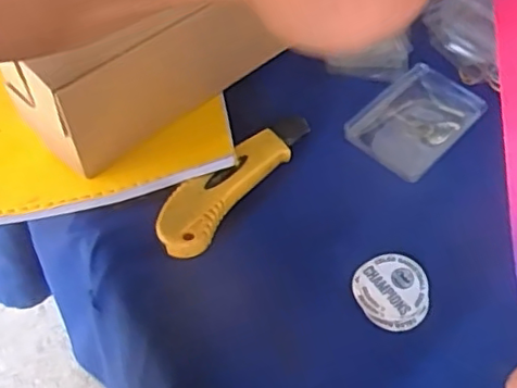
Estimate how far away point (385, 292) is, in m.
0.41
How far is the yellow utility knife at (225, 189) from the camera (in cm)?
44.5
